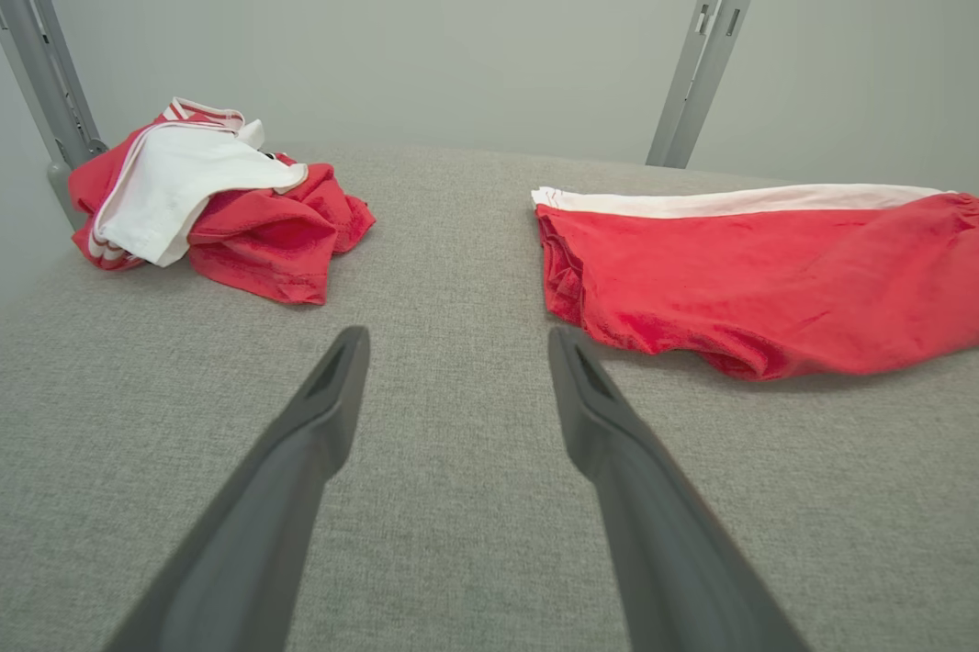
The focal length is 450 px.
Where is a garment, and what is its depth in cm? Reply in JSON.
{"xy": [181, 194], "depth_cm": 24.1}
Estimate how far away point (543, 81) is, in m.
0.70
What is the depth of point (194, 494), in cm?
17.6
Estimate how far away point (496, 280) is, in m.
0.27
